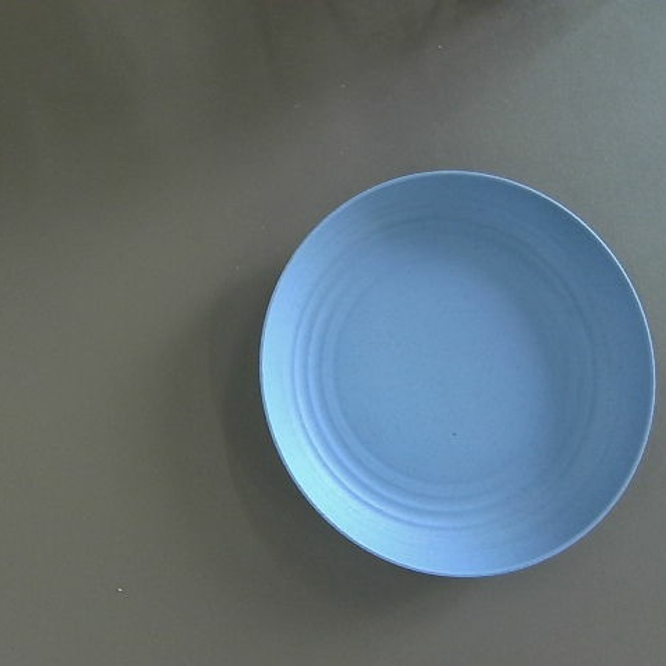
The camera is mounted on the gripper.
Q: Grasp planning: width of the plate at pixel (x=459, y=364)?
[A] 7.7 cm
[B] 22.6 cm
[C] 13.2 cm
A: [B]
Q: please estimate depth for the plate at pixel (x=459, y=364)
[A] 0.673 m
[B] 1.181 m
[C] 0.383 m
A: [C]
